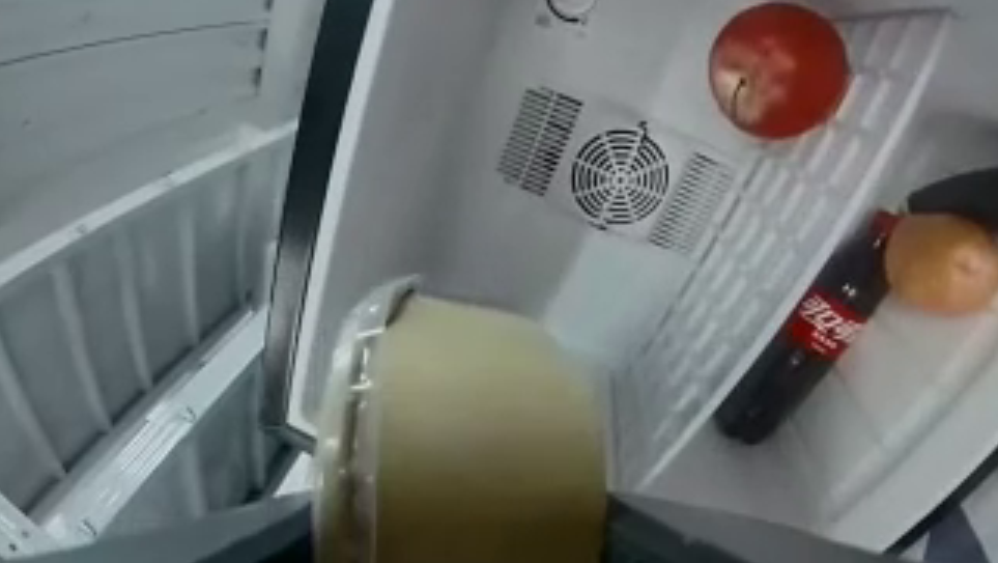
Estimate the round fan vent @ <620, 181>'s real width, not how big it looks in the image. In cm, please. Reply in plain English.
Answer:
The real width of the round fan vent @ <620, 181> is roughly 8.2 centimeters.
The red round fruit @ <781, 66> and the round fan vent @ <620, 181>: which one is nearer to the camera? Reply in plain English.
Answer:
The red round fruit @ <781, 66> and the round fan vent @ <620, 181> differ in depth, and the closer of them is the red round fruit.
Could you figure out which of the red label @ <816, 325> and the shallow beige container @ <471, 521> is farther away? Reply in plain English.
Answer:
Out of the red label @ <816, 325> and the shallow beige container @ <471, 521>, the one further from the camera is the red label.
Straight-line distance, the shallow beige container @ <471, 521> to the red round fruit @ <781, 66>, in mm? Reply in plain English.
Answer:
The red round fruit @ <781, 66> lies at a distance from the shallow beige container @ <471, 521> of about 265 millimeters.
